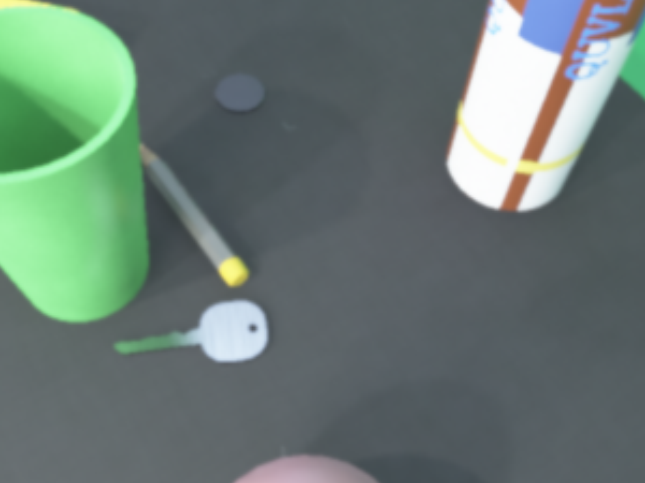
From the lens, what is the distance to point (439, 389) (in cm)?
29.8

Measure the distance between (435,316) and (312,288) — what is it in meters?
0.051

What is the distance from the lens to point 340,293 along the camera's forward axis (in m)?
0.319

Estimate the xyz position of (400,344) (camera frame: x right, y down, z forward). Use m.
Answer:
(0.031, 0.041, 0.307)

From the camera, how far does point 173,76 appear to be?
38.0cm

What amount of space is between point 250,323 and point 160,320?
3.6 cm

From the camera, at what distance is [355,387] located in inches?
11.68

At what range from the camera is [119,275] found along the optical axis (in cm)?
29.0

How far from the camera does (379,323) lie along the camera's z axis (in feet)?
1.024

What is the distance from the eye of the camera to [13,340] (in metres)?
0.301

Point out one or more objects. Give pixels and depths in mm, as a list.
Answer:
- key (213, 335): 302 mm
- coin (239, 93): 373 mm
- pencil (194, 220): 325 mm
- cup (24, 121): 284 mm
- can (562, 24): 255 mm

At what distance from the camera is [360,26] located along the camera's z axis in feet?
1.326

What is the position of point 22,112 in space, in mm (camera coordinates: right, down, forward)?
(-106, -45, 281)
